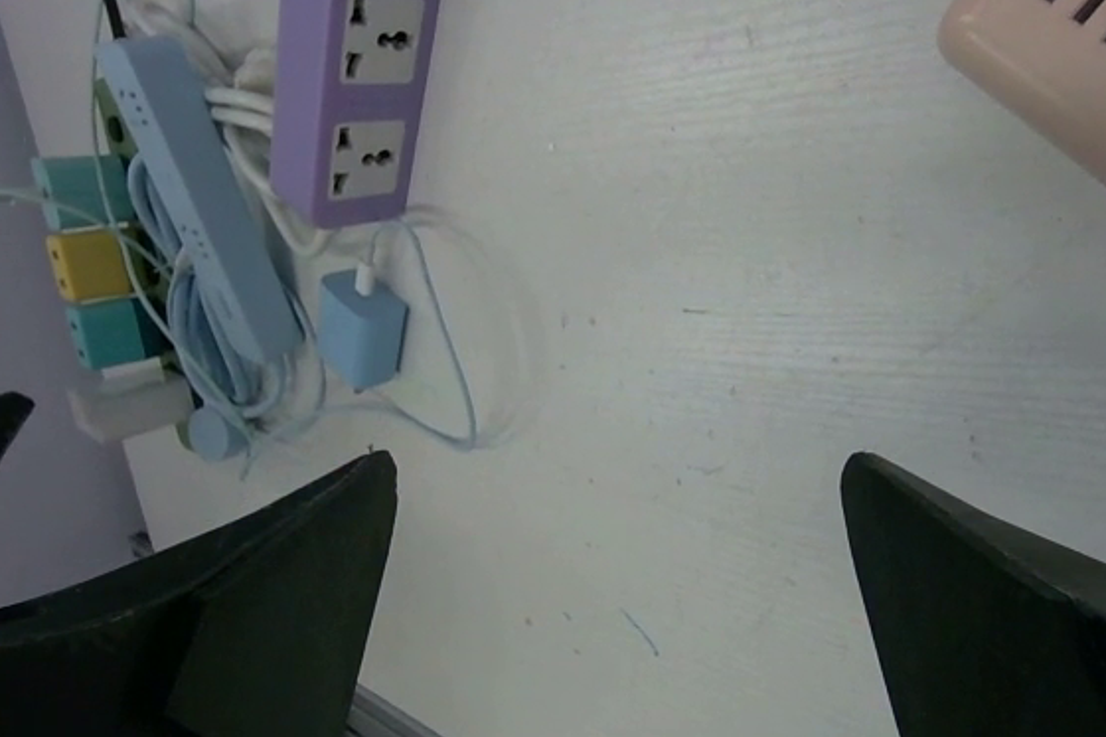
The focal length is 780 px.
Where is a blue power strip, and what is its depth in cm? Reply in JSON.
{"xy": [157, 85], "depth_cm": 35.7}
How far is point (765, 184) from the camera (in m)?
0.233
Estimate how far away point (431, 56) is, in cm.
31.3
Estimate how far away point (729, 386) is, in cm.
26.1
